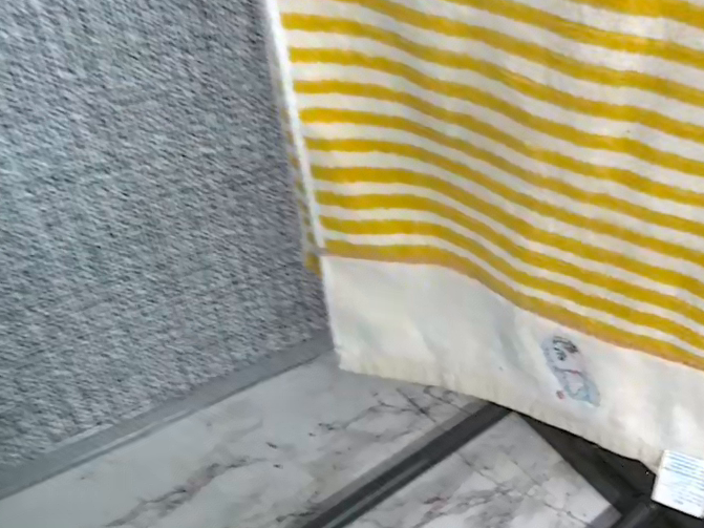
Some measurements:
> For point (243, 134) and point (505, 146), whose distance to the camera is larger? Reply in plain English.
I'd go with point (243, 134).
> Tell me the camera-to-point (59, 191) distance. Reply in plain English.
I'd estimate 585 mm.
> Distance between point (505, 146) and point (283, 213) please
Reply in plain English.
~326 mm
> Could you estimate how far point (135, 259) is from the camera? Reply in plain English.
It's about 627 mm away.
